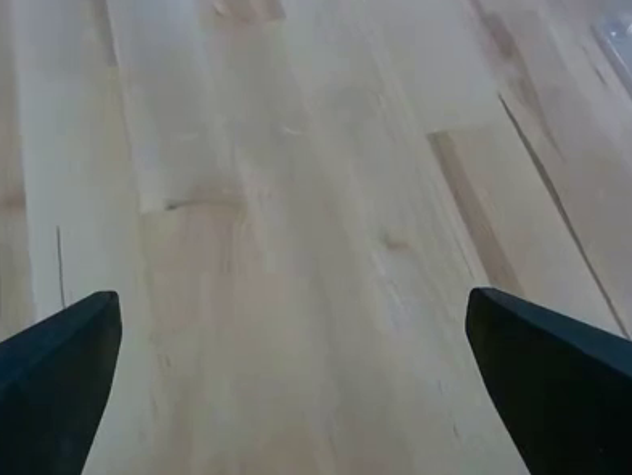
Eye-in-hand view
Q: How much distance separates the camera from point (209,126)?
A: 23cm
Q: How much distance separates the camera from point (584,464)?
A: 8cm
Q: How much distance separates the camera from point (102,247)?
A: 20cm
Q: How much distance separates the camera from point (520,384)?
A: 10cm
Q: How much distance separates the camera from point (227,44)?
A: 25cm
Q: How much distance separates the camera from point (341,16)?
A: 27cm
